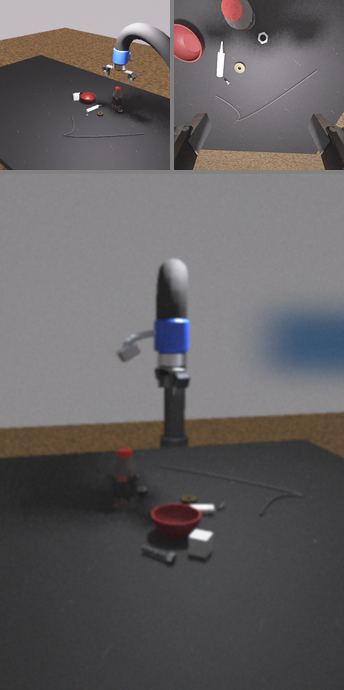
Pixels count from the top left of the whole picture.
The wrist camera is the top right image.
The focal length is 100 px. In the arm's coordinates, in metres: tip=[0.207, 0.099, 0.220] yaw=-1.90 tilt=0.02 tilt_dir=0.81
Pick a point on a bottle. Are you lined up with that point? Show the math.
Bottle: pixel (238, 14)
Where the gripper would land: (262, 61)
Error right in the image ≈ -0.036 m
Error up in the image ≈ 0.106 m
Image right, in the arm's axes = (cos(yaw), sin(yaw)) = (cos(-1.90), sin(-1.90)) = (-0.323, -0.946)
Image up, in the arm's axes = (-sin(yaw), cos(yaw)) = (0.946, -0.323)
Move = error right × image right + error up × image up = -0.036 × (-0.323, -0.946) + 0.106 × (0.946, -0.323) = (0.112, 0.000) m
Goal = tip + move = (0.207, 0.099) + (0.112, 0.000) = (0.319, 0.099) m
Length of the move = √(0.112² + 0.000²) = 0.112 m
Lined up (within 0.02 m)? 0.112 ≥ 0.02, so no
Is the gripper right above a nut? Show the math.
Nut: pixel (265, 40)
Where the gripper would land: (262, 61)
Error right in the image ≈ 0.008 m
Error up in the image ≈ 0.062 m
Image right, in the arm's axes = (cos(yaw), sin(yaw)) = (cos(-1.90), sin(-1.90)) = (-0.323, -0.946)
Image up, in the arm's axes = (-sin(yaw), cos(yaw)) = (0.946, -0.323)
Move = error right × image right + error up × image up = 0.008 × (-0.323, -0.946) + 0.062 × (0.946, -0.323) = (0.056, -0.028) m
Goal = tip + move = (0.207, 0.099) + (0.056, -0.028) = (0.263, 0.071) m
Length of the move = √(0.056² + (-0.028)²) = 0.063 m
Lined up (within 0.02 m)? 0.063 ≥ 0.02, so no
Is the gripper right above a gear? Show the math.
Gear: pixel (241, 66)
Where the gripper would land: (262, 61)
Error right in the image ≈ -0.064 m
Error up in the image ≈ -0.013 m
Image right, in the arm's axes = (cos(yaw), sin(yaw)) = (cos(-1.90), sin(-1.90)) = (-0.323, -0.946)
Image up, in the arm's axes = (-sin(yaw), cos(yaw)) = (0.946, -0.323)
Move = error right × image right + error up × image up = -0.064 × (-0.323, -0.946) + (-0.013) × (0.946, -0.323) = (0.008, 0.065) m
Goal = tip + move = (0.207, 0.099) + (0.008, 0.065) = (0.215, 0.164) m
Length of the move = √(0.008² + 0.065²) = 0.065 m
Lined up (within 0.02 m)? 0.065 ≥ 0.02, so no
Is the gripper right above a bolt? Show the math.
Bolt: pixel (226, 81)
Where the gripper would land: (262, 61)
Error right in the image ≈ -0.121 m
Error up in the image ≈ -0.071 m
Image right, in the arm's axes = (cos(yaw), sin(yaw)) = (cos(-1.90), sin(-1.90)) = (-0.323, -0.946)
Image up, in the arm's axes = (-sin(yaw), cos(yaw)) = (0.946, -0.323)
Move = error right × image right + error up × image up = -0.121 × (-0.323, -0.946) + (-0.071) × (0.946, -0.323) = (-0.028, 0.137) m
Goal = tip + move = (0.207, 0.099) + (-0.028, 0.137) = (0.179, 0.236) m
Length of the move = √((-0.028)² + 0.137²) = 0.140 m
Lined up (within 0.02 m)? 0.140 ≥ 0.02, so no
